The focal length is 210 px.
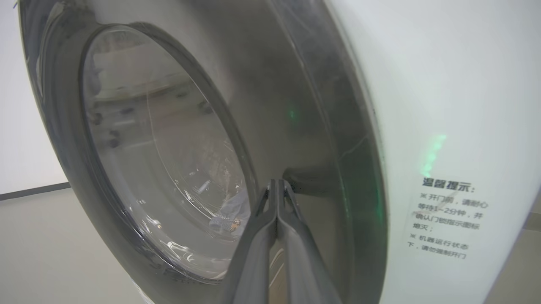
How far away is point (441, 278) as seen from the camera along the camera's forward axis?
0.316ft

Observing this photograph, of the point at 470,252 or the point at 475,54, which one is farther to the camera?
the point at 470,252

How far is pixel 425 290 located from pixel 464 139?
0.08 meters

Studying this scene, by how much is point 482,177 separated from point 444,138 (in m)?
0.02

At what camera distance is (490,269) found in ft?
0.28

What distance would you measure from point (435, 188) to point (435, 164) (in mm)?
11

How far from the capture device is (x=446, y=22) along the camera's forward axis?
68 millimetres

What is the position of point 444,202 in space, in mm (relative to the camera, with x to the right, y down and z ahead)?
(74, 22, 86)

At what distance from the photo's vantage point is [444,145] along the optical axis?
0.08m

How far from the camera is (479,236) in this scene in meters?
0.08

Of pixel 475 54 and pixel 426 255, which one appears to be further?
pixel 426 255

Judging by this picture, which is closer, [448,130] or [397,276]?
[448,130]

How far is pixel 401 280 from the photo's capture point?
0.11 metres

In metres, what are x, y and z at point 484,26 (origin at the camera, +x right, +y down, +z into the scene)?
(0.070, -0.041, 0.064)

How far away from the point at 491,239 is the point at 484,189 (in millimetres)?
24

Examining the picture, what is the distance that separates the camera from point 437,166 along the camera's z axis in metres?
0.08

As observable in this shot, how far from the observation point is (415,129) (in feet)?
0.27

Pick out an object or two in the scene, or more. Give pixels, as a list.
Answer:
- door [160, 139]
